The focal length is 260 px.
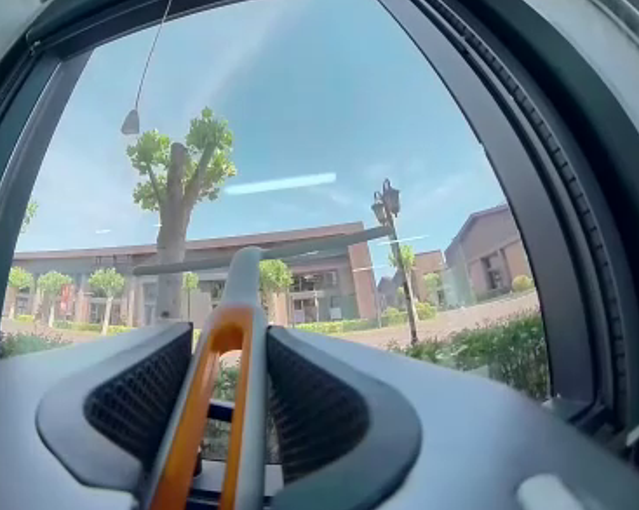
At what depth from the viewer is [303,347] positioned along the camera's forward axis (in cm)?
8.5

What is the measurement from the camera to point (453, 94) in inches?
12.36

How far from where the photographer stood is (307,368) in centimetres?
7.8

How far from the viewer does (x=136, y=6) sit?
27.6 cm

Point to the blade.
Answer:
[303, 249]

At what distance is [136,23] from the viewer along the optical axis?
1.065ft

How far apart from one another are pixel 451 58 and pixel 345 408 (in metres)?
0.40

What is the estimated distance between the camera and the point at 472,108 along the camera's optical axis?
0.29 m

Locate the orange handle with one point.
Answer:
[202,444]

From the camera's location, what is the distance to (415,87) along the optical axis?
33.4 cm

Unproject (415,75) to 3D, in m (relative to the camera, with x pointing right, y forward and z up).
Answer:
(0.156, 0.338, 0.249)

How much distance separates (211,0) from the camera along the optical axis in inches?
13.55

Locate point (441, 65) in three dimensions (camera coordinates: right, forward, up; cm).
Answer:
(18.6, 31.0, 24.6)
